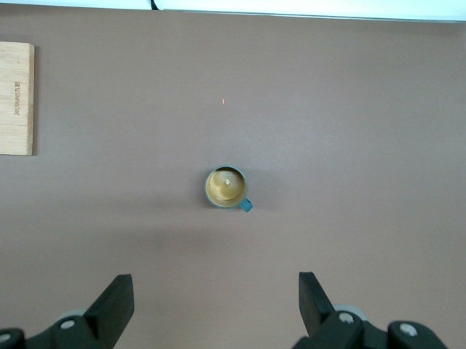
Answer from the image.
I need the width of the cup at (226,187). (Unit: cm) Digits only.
9.2
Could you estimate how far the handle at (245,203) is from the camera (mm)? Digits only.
603
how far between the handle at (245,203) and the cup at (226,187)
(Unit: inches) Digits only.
2.2
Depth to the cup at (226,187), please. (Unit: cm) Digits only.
61.9
